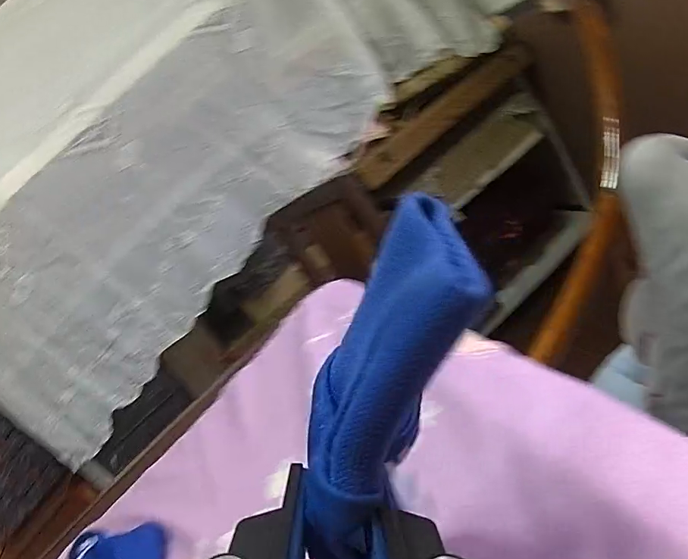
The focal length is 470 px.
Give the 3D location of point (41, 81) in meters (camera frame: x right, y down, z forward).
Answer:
(-0.827, -0.603, 1.018)

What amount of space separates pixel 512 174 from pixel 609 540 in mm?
1499

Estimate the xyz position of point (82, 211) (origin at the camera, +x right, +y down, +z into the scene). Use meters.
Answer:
(-0.680, -0.205, 1.081)

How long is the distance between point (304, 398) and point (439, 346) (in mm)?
405

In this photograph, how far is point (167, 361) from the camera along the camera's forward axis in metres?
1.292

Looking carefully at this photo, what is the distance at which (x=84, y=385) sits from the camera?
1107 mm

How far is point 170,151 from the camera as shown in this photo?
1.152 m

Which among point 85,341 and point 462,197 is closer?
point 85,341

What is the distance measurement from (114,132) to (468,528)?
1.237m

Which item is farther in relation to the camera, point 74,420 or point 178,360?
point 178,360

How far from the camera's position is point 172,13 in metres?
1.110

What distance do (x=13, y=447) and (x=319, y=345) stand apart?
1369mm

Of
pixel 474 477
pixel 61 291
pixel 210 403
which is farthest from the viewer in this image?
pixel 61 291

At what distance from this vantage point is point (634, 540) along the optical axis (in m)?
0.143

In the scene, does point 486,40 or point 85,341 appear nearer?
point 85,341

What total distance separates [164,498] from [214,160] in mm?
929

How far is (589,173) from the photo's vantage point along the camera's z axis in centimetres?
137.5

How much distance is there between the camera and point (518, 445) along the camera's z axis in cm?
23.4

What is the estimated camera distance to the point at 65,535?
618 millimetres

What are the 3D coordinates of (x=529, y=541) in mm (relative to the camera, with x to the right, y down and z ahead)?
(89, 119, 179)

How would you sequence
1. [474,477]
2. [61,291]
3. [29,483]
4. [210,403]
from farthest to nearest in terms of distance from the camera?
[29,483]
[61,291]
[210,403]
[474,477]

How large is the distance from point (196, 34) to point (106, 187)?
495 mm

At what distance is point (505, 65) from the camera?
4.285 feet
